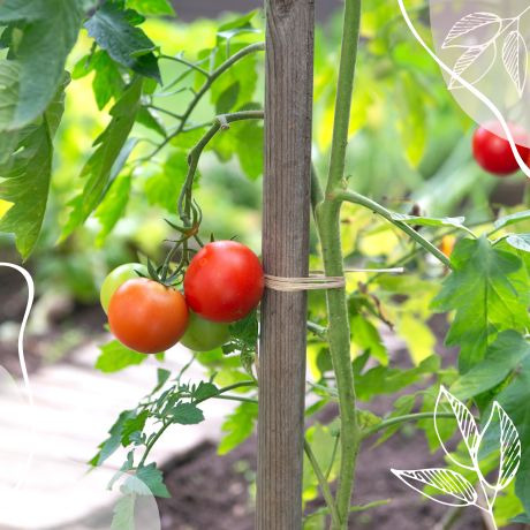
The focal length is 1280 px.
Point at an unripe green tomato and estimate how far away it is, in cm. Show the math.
Pixel: (119, 280)
Endpoints: (100, 298), (139, 263)
Size in the image = √((139 − 100)² + (298 − 263)²) = 52 px
Real size ≈ 4.1 cm
Distance from the camera = focal length × real size ÷ size in the image = 1280 × 4.1 ÷ 52 = 100.9 cm
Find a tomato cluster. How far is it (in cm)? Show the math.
Pixel: (188, 311)
Endpoints: (108, 323), (263, 278)
Size in the image = √((263 − 108)² + (323 − 278)²) = 161 px
Real size ≈ 11.8 cm
Distance from the camera = focal length × real size ÷ size in the image = 1280 × 11.8 ÷ 161 = 93.8 cm
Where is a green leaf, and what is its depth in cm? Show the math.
Pixel: (106, 157)
Endpoints: (63, 237), (141, 78)
Size in the image = √((141 − 63)² + (237 − 78)²) = 177 px
Real size ≈ 13.7 cm
Distance from the camera = focal length × real size ÷ size in the image = 1280 × 13.7 ÷ 177 = 99.1 cm
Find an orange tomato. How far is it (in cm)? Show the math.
Pixel: (148, 316)
Endpoints: (110, 303), (186, 327)
Size in the image = √((186 − 110)² + (327 − 303)²) = 80 px
Real size ≈ 5.9 cm
Distance from the camera = focal length × real size ÷ size in the image = 1280 × 5.9 ÷ 80 = 94.4 cm
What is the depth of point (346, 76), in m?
0.933
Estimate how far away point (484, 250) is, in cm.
91.4
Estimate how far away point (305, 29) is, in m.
0.932
